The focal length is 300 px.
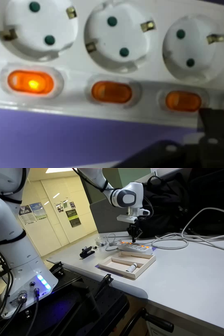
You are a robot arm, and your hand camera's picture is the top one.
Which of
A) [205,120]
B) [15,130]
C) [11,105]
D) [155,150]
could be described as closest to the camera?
[155,150]

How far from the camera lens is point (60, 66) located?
0.530ft

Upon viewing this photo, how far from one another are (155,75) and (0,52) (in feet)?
0.261

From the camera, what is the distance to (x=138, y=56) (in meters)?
0.179

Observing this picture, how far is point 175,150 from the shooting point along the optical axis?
0.378ft

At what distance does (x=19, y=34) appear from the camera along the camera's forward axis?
0.173 meters

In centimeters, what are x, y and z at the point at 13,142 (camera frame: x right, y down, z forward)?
(-6.2, 3.8, 20.4)

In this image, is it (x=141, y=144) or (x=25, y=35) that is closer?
(x=25, y=35)

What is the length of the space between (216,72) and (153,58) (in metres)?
0.040

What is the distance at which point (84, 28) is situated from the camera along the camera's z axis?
0.526 feet

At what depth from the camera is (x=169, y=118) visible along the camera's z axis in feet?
0.568

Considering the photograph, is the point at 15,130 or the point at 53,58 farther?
the point at 15,130

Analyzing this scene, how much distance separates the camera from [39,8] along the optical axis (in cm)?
17.3

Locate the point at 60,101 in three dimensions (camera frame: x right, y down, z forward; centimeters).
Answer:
(-2.7, 0.9, 16.6)

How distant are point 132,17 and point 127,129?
0.077 meters

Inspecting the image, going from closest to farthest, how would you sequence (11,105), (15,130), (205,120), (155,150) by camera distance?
(155,150) → (205,120) → (11,105) → (15,130)

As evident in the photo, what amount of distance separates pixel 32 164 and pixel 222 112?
12.9cm

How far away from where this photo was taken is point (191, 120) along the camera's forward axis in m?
0.175

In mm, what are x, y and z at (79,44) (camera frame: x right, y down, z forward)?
(-16, -20, 160)

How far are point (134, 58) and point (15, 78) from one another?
6.5cm

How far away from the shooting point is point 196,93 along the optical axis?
171 millimetres

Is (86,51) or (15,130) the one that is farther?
(15,130)

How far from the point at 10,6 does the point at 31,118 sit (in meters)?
0.072
